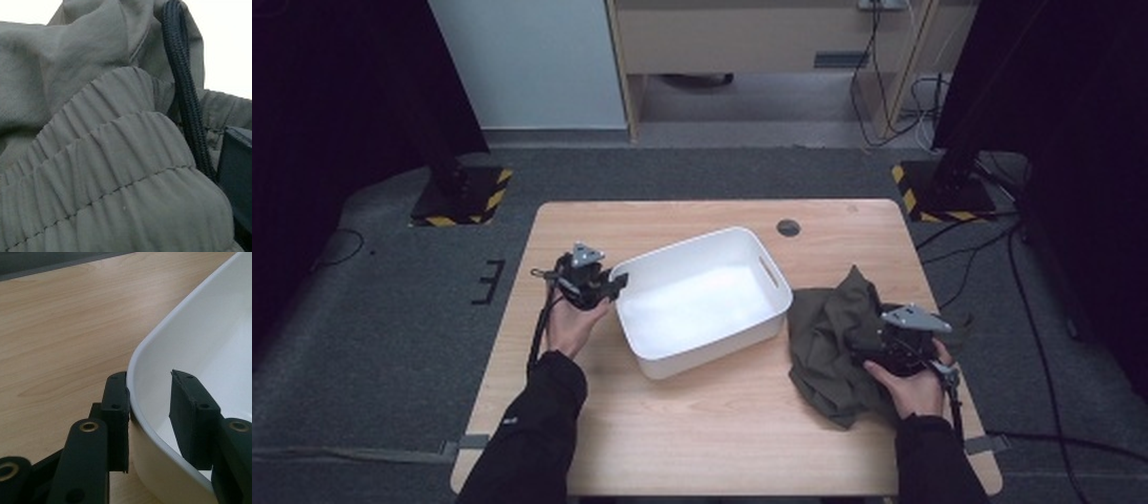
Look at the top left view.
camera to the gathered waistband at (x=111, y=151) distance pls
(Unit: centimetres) 7.3 centimetres
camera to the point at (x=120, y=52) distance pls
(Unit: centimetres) 8.8 centimetres
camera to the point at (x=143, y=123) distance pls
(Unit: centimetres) 7.6 centimetres
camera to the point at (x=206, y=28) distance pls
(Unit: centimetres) 27.0 centimetres
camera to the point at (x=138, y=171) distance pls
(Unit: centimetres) 7.1 centimetres
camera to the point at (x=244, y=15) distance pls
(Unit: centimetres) 29.6 centimetres
